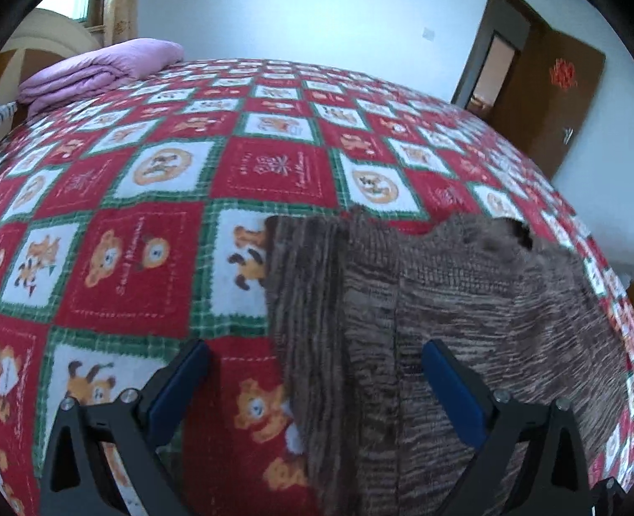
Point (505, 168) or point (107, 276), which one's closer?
Point (107, 276)

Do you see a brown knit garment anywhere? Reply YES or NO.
YES

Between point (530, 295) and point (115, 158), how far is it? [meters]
Roughly 0.403 meters

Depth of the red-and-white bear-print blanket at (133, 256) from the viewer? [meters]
Roughly 0.124 meters

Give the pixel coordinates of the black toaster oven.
Black toaster oven not found

